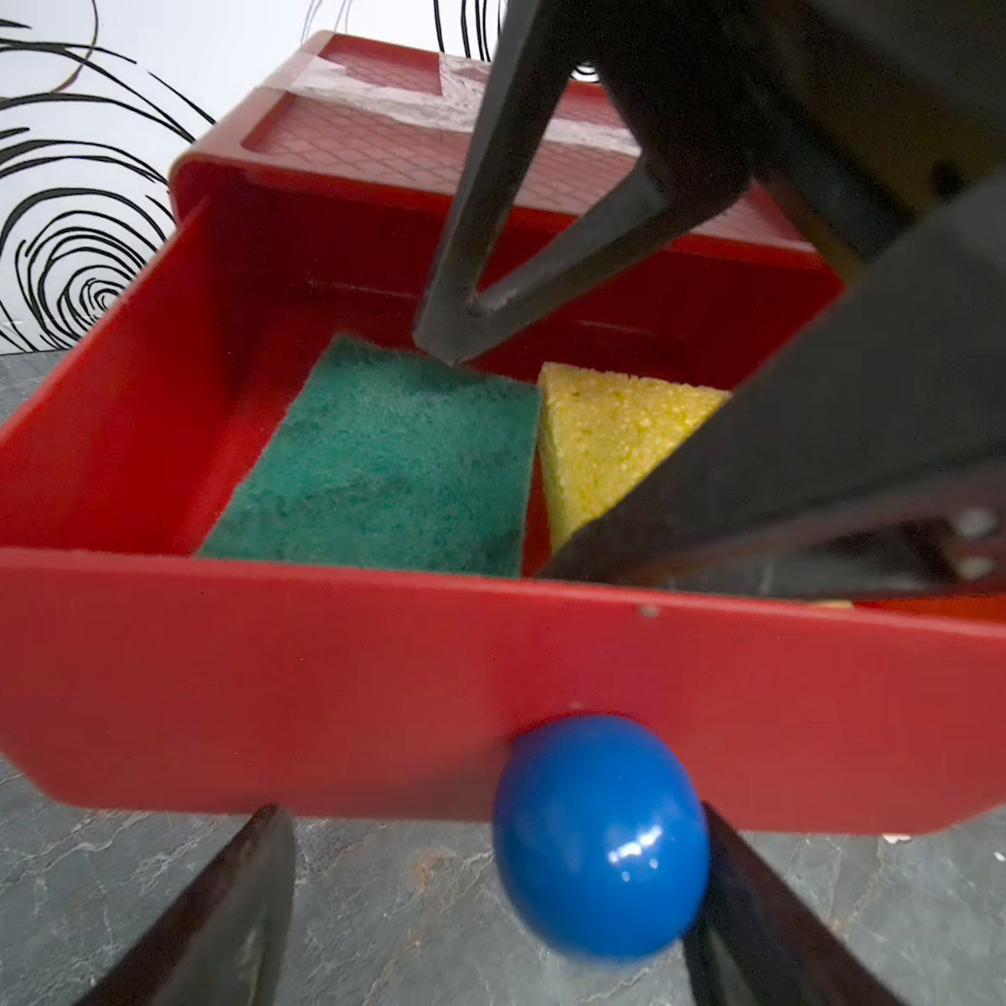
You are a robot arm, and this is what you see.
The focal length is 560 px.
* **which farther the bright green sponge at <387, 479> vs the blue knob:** the bright green sponge
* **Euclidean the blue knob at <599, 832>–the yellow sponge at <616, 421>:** 11 cm
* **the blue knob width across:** 3 cm
